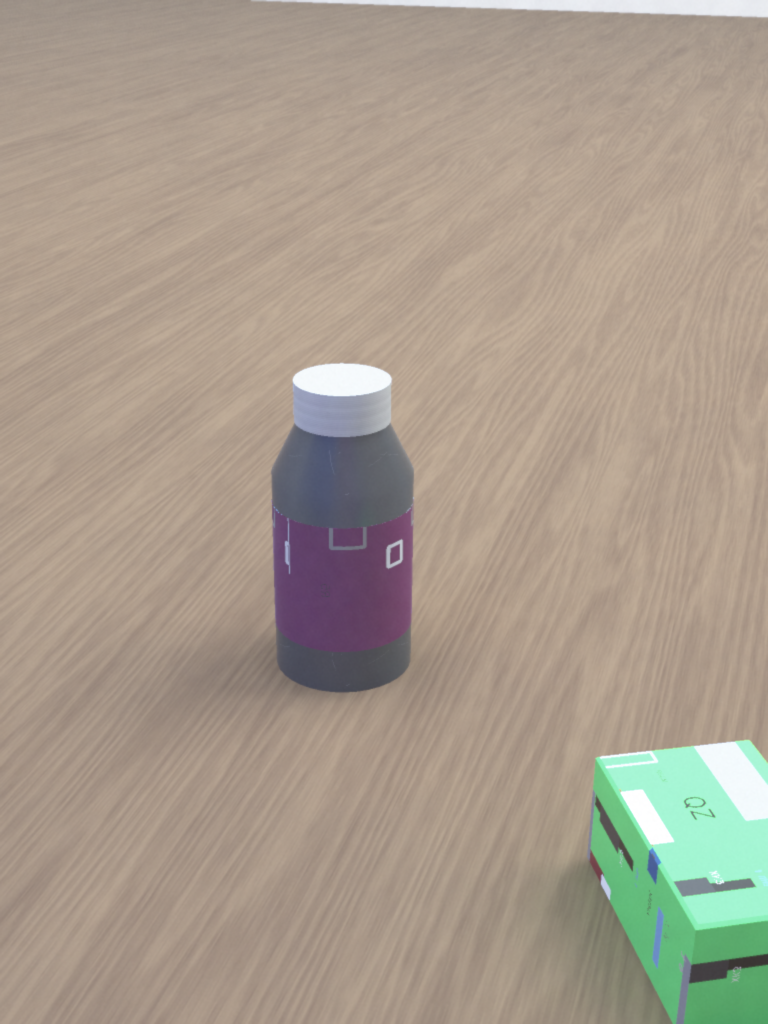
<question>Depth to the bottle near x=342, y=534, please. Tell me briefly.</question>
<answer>Depth: 16.3 in.</answer>
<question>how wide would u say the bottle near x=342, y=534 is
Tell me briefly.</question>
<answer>Approximately 1.7 in.</answer>
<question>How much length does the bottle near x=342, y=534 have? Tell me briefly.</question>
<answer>It's 4.1 in long.</answer>
